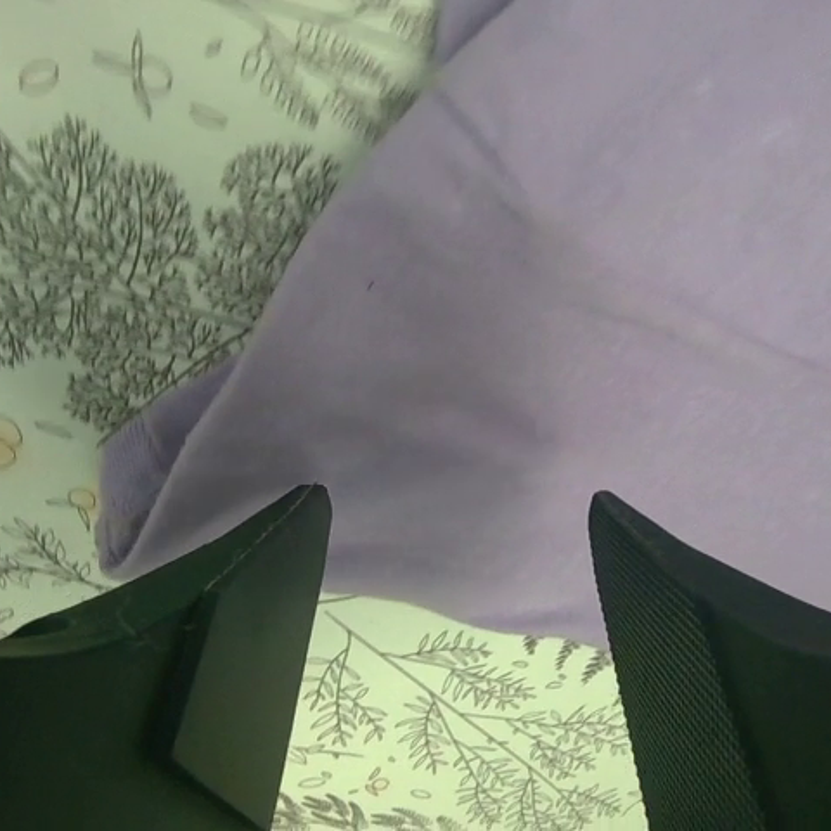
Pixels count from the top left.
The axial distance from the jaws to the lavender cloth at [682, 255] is 4.3 centimetres.
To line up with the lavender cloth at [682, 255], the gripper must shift right.
